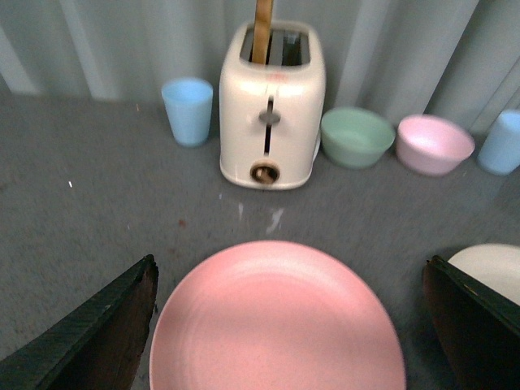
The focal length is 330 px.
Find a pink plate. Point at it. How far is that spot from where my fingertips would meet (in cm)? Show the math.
Where the fingertips would meet: pixel (288, 268), depth ~ 10.2 cm
Pink plate: pixel (270, 314), depth ~ 34.6 cm
Forward = object depth - fingertip depth = 34.6 - 10.2 = 24.4 cm
Right of the fingertips ~ 0.2 cm
Down from the fingertips ~ 10.2 cm
Straight-line distance = sqrt(forward**2 + right**2 + down**2) = sqrt(24.4**2 + 0.2**2 + 10.2**2) = 26.4 cm
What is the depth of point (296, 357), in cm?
31.4
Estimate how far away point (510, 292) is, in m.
0.37
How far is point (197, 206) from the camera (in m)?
0.45
